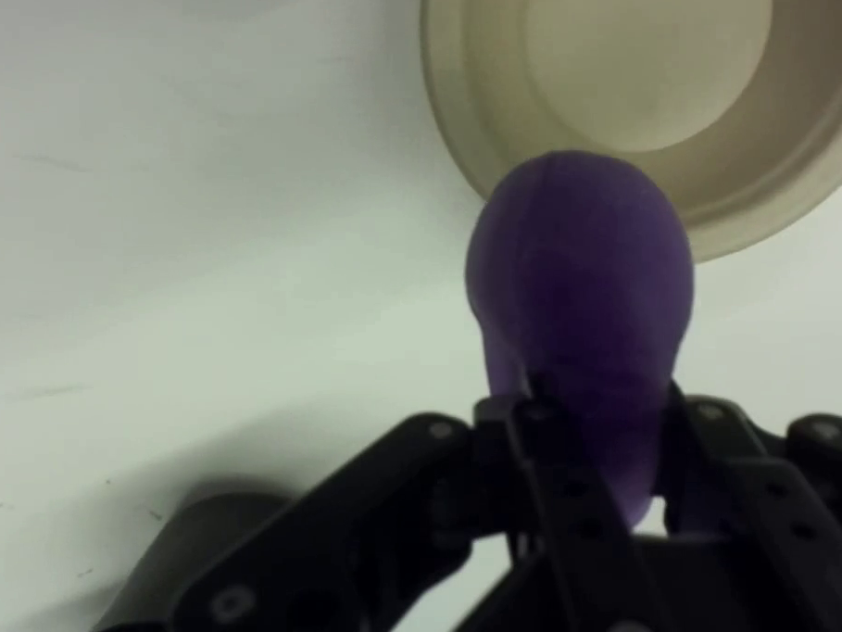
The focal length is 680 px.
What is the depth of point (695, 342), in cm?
29.7
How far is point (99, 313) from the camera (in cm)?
29.4
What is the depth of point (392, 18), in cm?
24.5
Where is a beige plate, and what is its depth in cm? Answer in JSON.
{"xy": [719, 72], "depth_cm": 25.1}
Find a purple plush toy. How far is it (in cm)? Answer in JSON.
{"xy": [579, 262], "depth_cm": 14.3}
